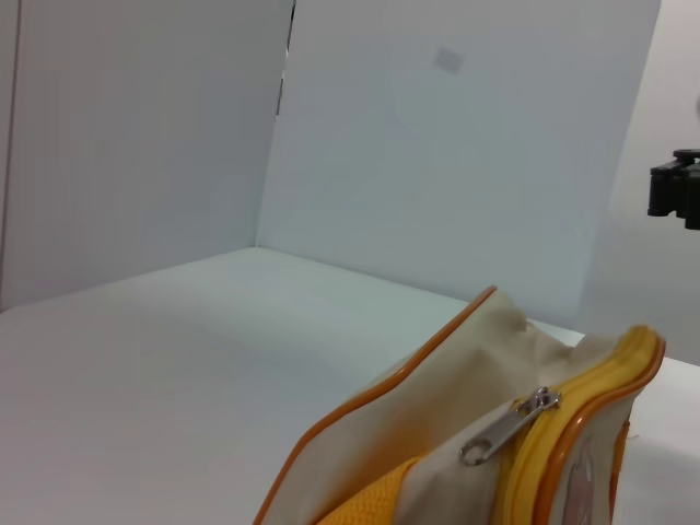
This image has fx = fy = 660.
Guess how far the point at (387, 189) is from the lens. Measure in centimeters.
approx. 80.2 cm
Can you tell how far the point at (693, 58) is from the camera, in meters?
approx. 0.775 m
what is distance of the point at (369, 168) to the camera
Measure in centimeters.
approx. 80.6 cm
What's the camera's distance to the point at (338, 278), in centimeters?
approx. 77.1 cm
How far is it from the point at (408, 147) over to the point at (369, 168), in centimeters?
approx. 5.5 cm
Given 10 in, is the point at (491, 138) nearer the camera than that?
no
